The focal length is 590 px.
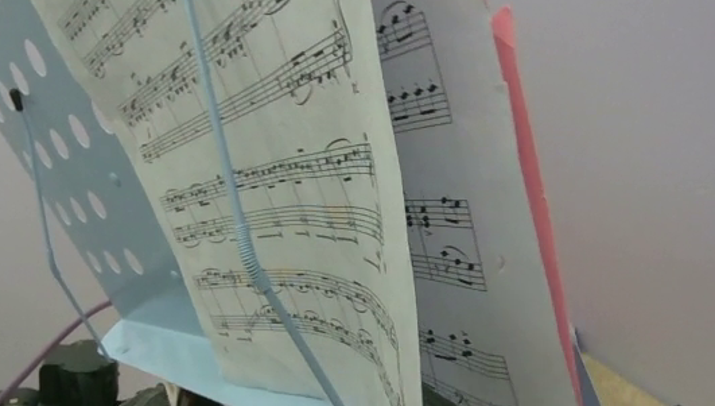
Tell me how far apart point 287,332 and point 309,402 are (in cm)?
3.6

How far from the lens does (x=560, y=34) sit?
2.041ft

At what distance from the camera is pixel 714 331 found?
0.611 meters

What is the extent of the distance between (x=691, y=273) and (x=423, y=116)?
566 millimetres

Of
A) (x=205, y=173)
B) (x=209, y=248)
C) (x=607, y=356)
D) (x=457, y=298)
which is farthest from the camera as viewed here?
(x=607, y=356)

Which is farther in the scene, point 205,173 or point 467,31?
point 205,173

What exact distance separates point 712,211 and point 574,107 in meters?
0.175

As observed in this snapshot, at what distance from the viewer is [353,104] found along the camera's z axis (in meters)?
0.148

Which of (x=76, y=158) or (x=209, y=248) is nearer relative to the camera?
(x=209, y=248)

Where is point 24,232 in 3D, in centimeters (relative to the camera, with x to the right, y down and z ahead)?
(-47.0, 4.0, 77.6)

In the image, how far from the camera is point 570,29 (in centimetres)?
60.5

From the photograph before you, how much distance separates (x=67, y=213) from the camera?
408 mm

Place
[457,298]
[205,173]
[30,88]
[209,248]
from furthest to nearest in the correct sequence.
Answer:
1. [30,88]
2. [209,248]
3. [205,173]
4. [457,298]

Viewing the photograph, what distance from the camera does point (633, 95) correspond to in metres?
0.576

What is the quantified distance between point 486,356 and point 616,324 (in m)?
0.680

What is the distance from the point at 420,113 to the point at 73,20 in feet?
0.596

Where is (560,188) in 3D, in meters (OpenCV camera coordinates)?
(0.246, -0.016, 0.749)

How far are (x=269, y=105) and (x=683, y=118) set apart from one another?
469 millimetres

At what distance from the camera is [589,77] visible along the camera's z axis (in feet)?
2.023

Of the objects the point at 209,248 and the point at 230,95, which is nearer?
the point at 230,95

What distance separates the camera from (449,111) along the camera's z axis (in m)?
0.138

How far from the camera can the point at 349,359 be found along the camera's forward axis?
196 millimetres

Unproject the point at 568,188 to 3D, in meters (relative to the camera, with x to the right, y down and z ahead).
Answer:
(0.251, -0.016, 0.735)
